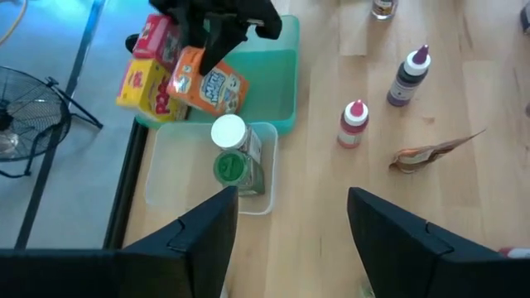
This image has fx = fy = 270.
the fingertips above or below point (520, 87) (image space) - Below.
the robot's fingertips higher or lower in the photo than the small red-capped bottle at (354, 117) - Lower.
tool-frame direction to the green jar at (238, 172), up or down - Down.
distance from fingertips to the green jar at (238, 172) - 212 millimetres.
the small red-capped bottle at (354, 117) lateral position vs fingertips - 93 millimetres to the right.
